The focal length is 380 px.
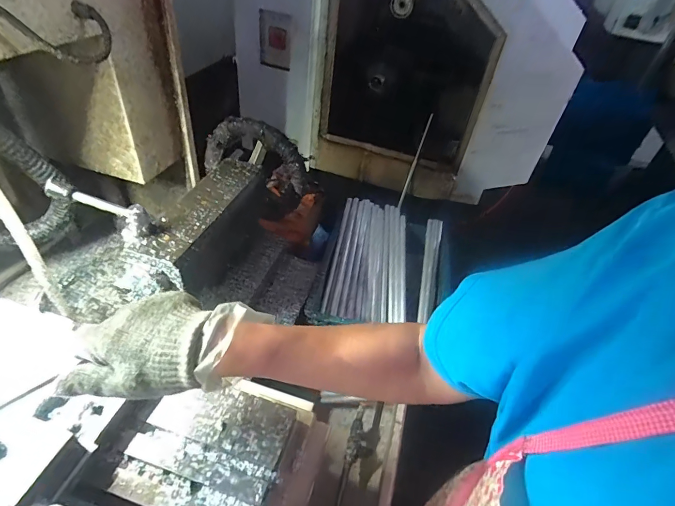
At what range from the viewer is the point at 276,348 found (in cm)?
34.8

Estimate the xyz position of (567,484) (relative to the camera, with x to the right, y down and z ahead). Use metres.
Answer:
(0.145, 0.146, 0.240)

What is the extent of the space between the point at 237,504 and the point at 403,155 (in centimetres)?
127.9

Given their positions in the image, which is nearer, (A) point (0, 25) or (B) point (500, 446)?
(B) point (500, 446)

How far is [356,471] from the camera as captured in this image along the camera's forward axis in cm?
68.7

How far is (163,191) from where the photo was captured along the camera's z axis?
103.7 cm

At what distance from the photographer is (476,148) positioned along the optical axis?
132.6cm

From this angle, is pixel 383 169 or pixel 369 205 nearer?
pixel 369 205

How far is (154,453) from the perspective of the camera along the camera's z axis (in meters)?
0.405

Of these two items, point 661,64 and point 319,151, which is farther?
point 661,64

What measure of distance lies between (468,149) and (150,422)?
1.239 m

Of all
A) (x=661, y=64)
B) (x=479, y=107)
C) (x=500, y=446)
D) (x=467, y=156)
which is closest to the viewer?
(x=500, y=446)

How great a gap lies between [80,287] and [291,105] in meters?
0.896

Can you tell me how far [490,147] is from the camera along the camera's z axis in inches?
52.95

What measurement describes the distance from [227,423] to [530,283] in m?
0.353

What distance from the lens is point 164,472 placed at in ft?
1.296

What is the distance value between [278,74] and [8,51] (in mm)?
999

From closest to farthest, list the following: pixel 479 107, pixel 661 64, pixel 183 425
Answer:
pixel 183 425 < pixel 479 107 < pixel 661 64

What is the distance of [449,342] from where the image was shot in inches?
13.02

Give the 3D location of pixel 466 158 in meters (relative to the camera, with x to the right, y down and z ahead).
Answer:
(0.455, -0.335, 1.349)

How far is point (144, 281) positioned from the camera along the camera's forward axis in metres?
0.499

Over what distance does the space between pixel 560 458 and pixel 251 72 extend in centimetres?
155.8

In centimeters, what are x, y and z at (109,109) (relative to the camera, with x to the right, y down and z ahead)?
(-43.5, -27.5, 72.7)
